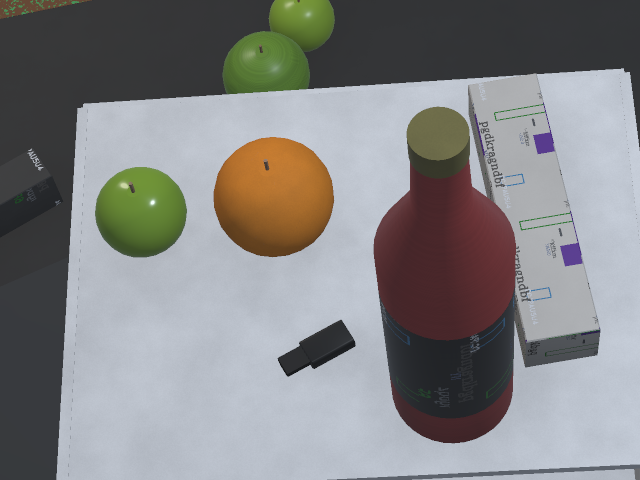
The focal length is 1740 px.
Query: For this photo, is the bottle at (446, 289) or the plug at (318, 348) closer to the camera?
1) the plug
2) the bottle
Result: 2
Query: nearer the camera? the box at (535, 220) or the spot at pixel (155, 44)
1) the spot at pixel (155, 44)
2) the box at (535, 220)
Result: 2
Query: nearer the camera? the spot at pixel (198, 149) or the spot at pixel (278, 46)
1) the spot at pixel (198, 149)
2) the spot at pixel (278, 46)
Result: 1
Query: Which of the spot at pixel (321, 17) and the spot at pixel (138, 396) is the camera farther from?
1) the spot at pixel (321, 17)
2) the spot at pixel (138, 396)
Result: 1
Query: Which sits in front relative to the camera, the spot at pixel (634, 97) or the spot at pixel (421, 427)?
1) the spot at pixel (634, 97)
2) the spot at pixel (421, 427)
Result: 2
